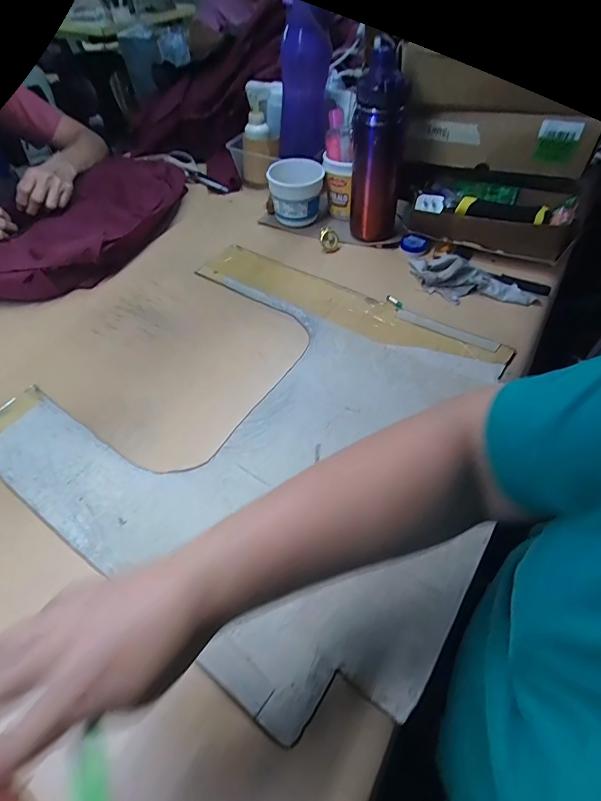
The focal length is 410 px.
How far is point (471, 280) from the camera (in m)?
0.553
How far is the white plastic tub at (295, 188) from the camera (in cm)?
69.4
